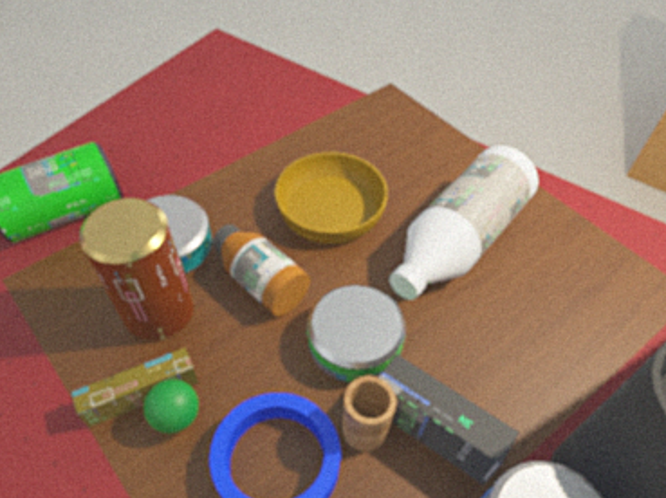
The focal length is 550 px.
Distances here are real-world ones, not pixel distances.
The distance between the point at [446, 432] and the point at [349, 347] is 4.1 in.
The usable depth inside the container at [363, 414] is 2.1 in.
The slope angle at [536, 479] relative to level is 0 deg.
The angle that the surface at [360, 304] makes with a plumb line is 90 deg.
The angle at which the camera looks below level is 51 deg.
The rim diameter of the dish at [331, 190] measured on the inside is 4.4 in.
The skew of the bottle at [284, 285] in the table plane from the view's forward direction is 47 deg.
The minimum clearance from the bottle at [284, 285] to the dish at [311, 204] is 1.4 in.
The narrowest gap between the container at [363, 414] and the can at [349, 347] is 0.9 in.
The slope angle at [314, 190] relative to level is 1 deg.
